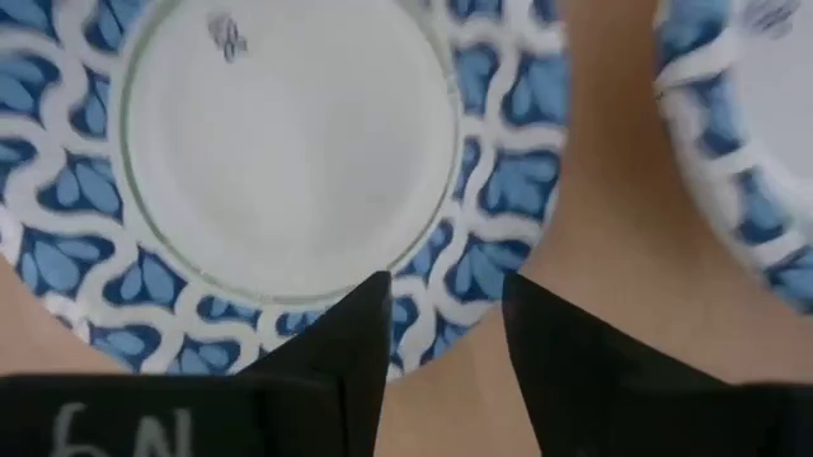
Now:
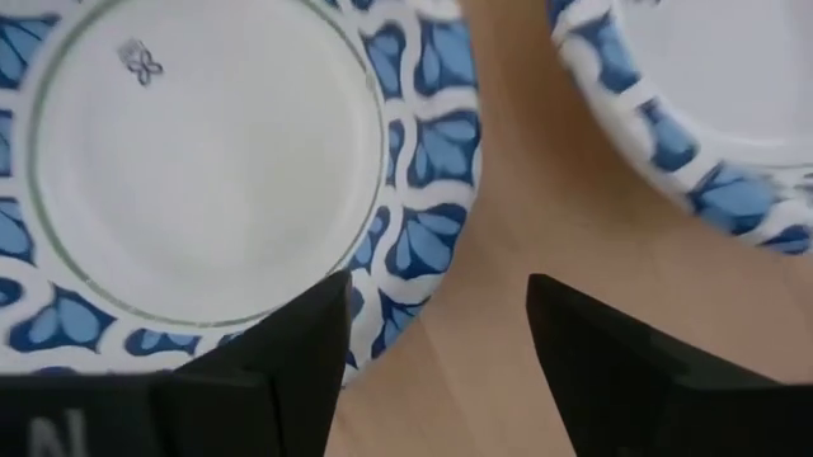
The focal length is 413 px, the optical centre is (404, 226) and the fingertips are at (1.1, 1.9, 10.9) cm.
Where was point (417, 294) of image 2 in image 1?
[470, 317]
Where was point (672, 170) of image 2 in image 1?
[753, 245]
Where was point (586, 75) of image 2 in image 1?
[683, 132]
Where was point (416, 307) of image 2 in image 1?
[466, 329]
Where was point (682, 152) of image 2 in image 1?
[769, 229]
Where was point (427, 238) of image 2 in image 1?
[488, 267]
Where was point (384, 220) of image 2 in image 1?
[446, 234]
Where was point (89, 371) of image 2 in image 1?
[169, 332]
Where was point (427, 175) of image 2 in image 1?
[498, 206]
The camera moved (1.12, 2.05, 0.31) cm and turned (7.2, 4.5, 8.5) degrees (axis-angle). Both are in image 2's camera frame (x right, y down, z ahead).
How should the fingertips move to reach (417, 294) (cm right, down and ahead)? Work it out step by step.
Same point in image 1: (470, 317)
Lens distortion: small
With the camera's turn undone = (470, 317) rotated by (-7.2, -4.5, -8.5) degrees = (456, 363)
Disparity in y = 363 − 294 = 69 px
Pixels from centre = 363 − 226 = 137 px
Depth = (focal length × move down − pixels from centre × move ahead) / disparity = (413 × 2.05 − 137 × 0.31) / 69 = (846.65 − 42.47) / 69 = 804.18 / 69 = 11.7 cm
Right of the camera = (x − centre x) × depth / focal length = (417 − 404) × 11.7 / 413 = 0.4 cm
Down from the camera = (y − centre y) × depth / focal length = (294 − 226) × 11.7 / 413 = 1.9 cm
Offset = (right, down, depth) − fingertips = (0.4, 1.9, 11.7) − (1.1, 1.9, 10.9) = (-0.7, 0.0, 0.8) cm
If I closed now, would that point be between the fingertips? maybe
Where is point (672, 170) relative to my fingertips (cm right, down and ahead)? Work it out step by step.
Same point in image 1: (753, 245)
Lens distortion: small
With the camera's turn undone = (753, 245) rotated by (-7.2, -4.5, -8.5) degrees = (705, 248)
Disparity in y = 248 − 170 = 78 px
Pixels from centre = 248 − 226 = 22 px
Depth = (focal length × move down − pixels from centre × move ahead) / disparity = (413 × 2.05 − 22 × 0.31) / 78 = (846.65 − 6.82) / 78 = 839.83 / 78 = 10.8 cm
Right of the camera = (x − centre x) × depth / focal length = (672 − 404) × 10.8 / 413 = 7.0 cm
Down from the camera = (y − centre y) × depth / focal length = (170 − 226) × 10.8 / 413 = -1.5 cm
Offset = (right, down, depth) − fingertips = (7.0, -1.5, 10.8) − (1.1, 1.9, 10.9) = (5.9, -3.4, -0.1) cm
If I closed now, would that point be between the fingertips? no
